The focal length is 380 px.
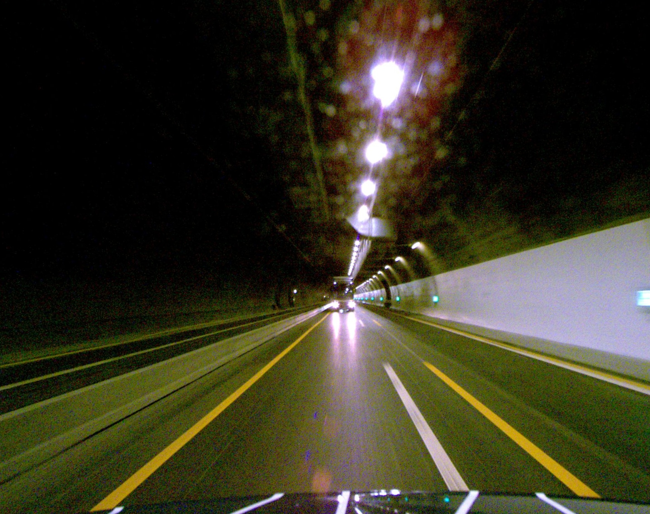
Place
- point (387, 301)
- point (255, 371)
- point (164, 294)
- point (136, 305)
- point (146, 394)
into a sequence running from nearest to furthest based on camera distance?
1. point (146, 394)
2. point (255, 371)
3. point (136, 305)
4. point (164, 294)
5. point (387, 301)

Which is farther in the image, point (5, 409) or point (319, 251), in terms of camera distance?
point (319, 251)

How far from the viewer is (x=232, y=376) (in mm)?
8202

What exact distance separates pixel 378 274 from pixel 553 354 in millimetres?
51251

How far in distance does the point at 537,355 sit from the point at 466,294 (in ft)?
37.6

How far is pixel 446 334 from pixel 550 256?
4854 millimetres

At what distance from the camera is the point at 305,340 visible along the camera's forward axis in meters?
14.8

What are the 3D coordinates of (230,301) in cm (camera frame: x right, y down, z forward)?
(-819, 398, 3360)

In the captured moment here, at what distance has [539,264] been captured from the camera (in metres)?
12.2

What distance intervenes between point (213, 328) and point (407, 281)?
22.9 m

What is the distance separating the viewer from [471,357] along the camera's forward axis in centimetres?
913

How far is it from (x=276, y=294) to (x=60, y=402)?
163ft

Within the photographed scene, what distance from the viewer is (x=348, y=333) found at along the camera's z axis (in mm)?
17230

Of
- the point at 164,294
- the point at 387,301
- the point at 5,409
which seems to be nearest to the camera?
the point at 5,409

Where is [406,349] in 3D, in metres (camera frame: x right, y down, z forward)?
(2.49, 2.80, 11.09)

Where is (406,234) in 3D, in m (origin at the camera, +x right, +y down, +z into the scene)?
(5.68, -1.50, 26.26)

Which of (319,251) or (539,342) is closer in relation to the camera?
(539,342)

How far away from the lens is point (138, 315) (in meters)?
18.9

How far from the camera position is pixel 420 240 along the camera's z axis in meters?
24.6

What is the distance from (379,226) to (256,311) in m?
23.1

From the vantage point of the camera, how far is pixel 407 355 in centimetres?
998

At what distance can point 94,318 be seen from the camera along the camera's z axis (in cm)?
1579

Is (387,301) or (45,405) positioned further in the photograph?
(387,301)
